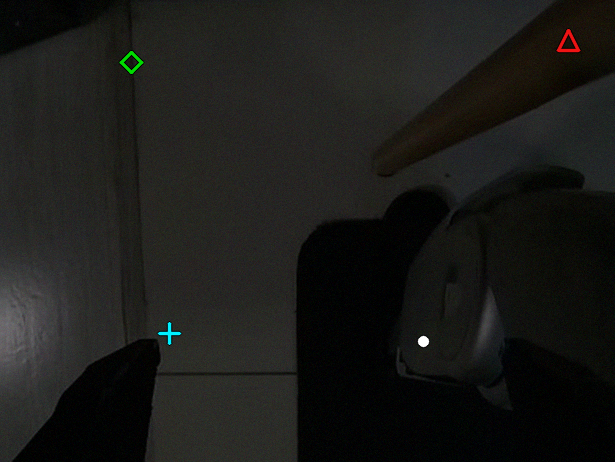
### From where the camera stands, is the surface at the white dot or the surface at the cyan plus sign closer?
the surface at the white dot

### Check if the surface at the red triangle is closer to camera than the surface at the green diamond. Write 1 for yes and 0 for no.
1

